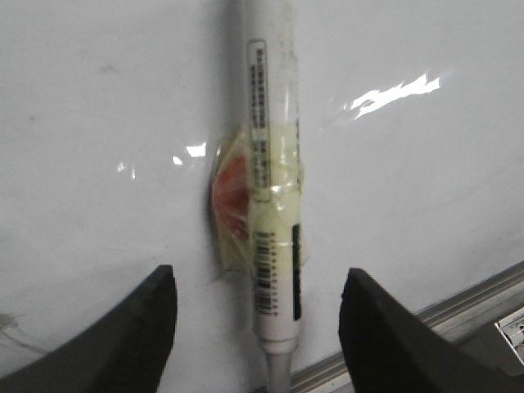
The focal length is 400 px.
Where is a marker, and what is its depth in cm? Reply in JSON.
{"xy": [275, 190], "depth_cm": 11.4}
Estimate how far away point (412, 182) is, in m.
0.160
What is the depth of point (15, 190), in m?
0.107
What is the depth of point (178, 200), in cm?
12.5
